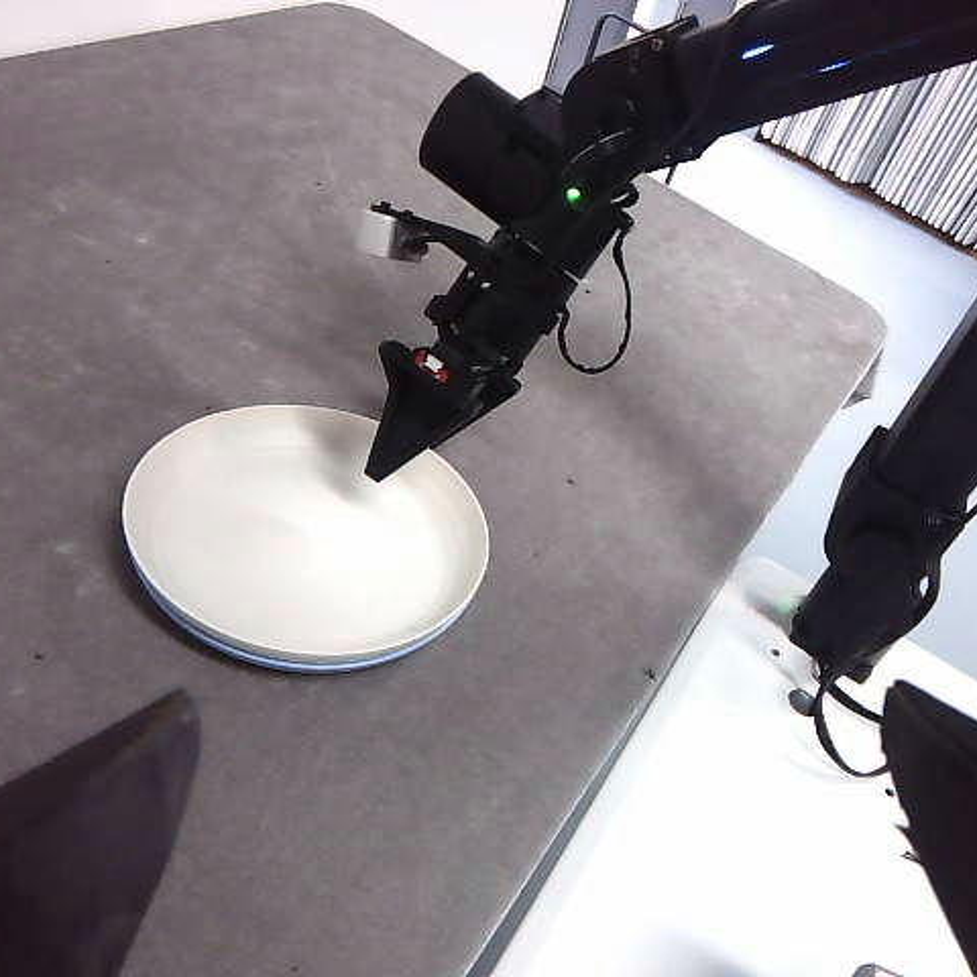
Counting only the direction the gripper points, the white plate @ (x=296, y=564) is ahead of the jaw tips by 377 millimetres.
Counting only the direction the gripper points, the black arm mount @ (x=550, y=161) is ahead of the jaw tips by 419 millimetres.
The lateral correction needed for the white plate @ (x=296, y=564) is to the left.
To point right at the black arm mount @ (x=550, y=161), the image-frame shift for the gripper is up.
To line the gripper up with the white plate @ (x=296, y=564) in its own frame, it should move 144 millimetres left and 155 millimetres down.
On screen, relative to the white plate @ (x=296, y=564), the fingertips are lower.
